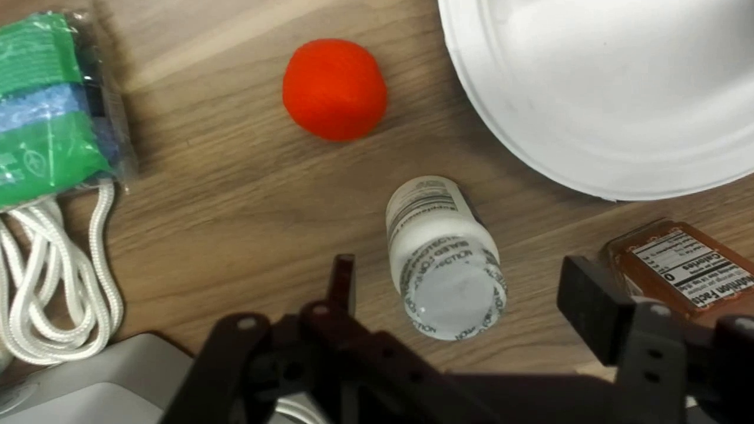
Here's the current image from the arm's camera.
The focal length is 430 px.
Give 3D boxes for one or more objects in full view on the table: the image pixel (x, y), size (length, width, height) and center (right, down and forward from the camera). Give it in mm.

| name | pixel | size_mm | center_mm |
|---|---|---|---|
| white pill bottle | [446, 272] | [42, 40, 83] | [26, 13, 197] |

